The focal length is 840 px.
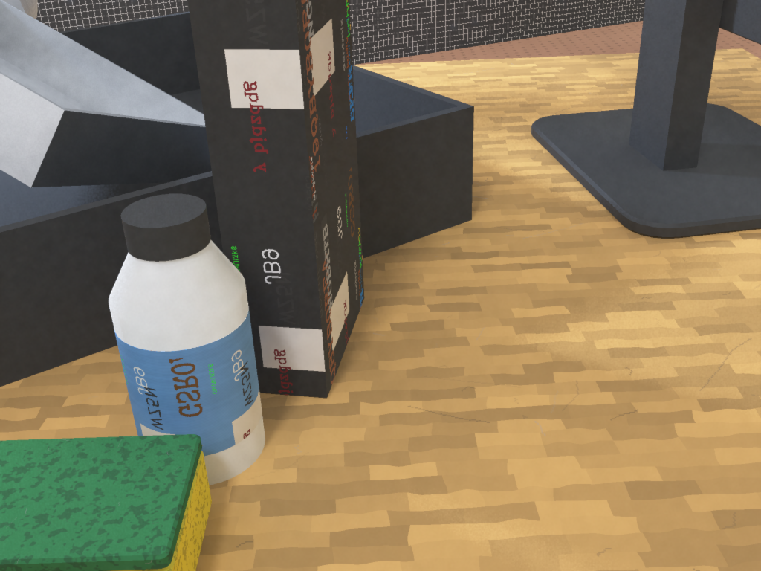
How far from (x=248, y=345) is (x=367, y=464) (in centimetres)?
6.9

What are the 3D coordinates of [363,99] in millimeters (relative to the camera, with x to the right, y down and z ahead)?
(-12, -130, 589)

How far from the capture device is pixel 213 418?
31.8 centimetres

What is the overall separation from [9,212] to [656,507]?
45.8 centimetres

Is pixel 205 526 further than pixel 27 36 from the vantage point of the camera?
No

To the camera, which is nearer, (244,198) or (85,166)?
(244,198)

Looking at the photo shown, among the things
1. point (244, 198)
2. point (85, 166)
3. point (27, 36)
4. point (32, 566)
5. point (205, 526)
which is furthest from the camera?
point (27, 36)

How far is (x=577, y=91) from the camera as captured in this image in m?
0.778

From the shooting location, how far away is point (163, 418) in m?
0.316

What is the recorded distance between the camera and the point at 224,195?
1.105 feet

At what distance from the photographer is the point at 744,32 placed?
20.07 inches

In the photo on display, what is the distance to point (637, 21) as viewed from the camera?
13.840 ft

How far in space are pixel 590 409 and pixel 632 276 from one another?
0.128 metres

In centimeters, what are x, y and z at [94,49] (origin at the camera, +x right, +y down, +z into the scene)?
(-25.5, -21.0, 74.6)

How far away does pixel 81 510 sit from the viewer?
0.275 m

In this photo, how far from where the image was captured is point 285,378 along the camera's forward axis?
377 millimetres

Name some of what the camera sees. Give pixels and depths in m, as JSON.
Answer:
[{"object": "bottle", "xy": [186, 334], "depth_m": 0.298}]

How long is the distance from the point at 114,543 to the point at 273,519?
2.70 inches
